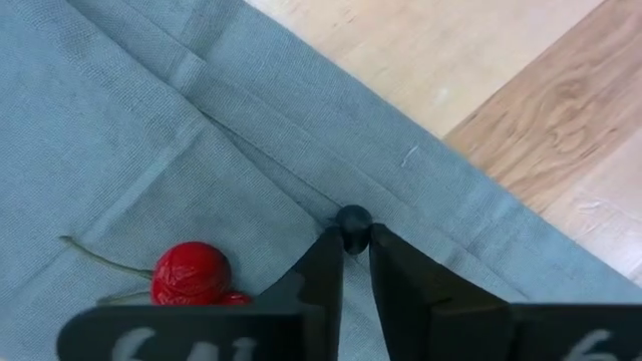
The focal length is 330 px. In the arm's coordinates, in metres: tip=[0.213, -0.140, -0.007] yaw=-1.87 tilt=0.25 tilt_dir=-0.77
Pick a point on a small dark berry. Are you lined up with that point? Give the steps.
Small dark berry: pixel (353, 220)
Spot straight below the gripper: (354, 240)
Gap right in the picture ~ 0.000 m
Gap up in the picture ~ 0.008 m
Picture right, in the arm's axes = (cos(yaw), sin(yaw)) = (cos(-1.87), sin(-1.87)) = (-0.295, -0.956)
Picture up, in the arm's axes = (-sin(yaw), cos(yaw)) = (0.956, -0.295)
Move = gap right * picture right + gap up * picture up = 0.000 * (-0.295, -0.956) + 0.008 * (0.956, -0.295) = (0.008, -0.002) m
Goal = tip + move = (0.213, -0.140) + (0.008, -0.002) = (0.221, -0.142) m
Distance to move = sqrt(0.008**2 + (-0.002)**2) = 0.008 m
Lined up (within 0.02 m)? 0.008 < 0.02, so yes
